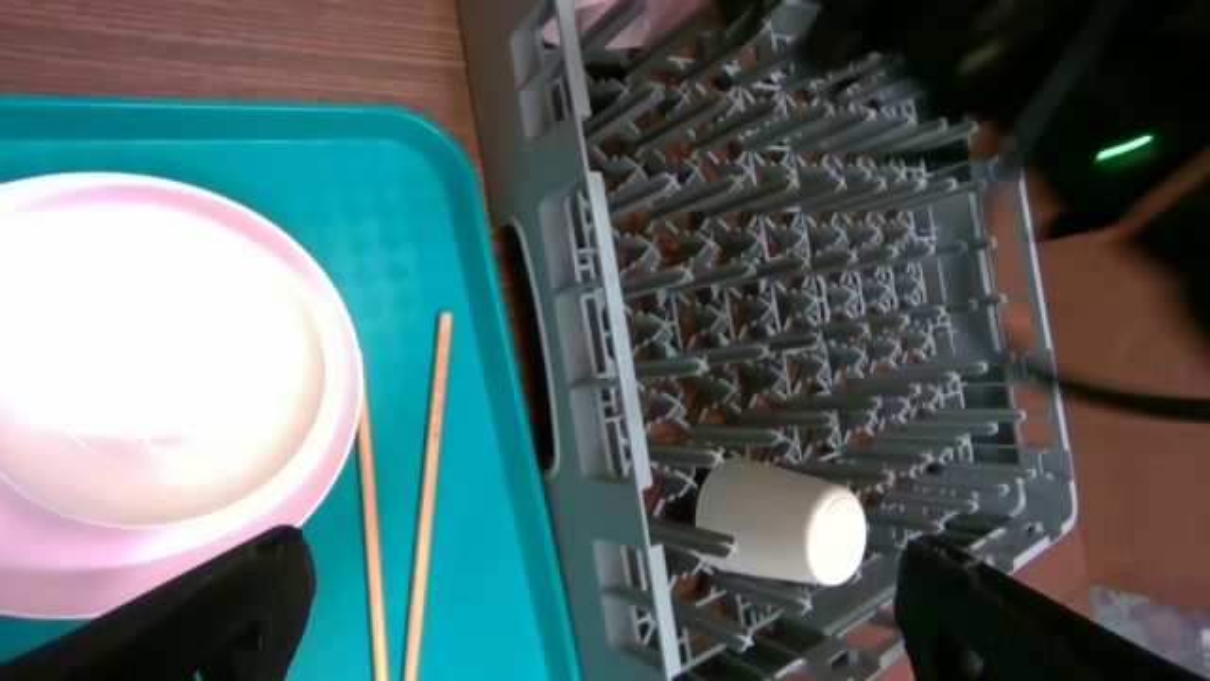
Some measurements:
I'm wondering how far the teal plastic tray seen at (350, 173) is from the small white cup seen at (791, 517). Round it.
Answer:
That's roughly 12 in.
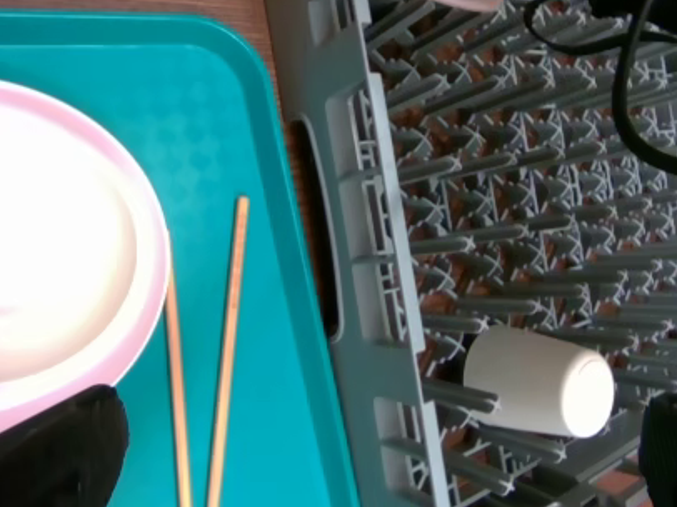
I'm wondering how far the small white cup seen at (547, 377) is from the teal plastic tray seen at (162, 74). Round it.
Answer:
That's roughly 12 in.
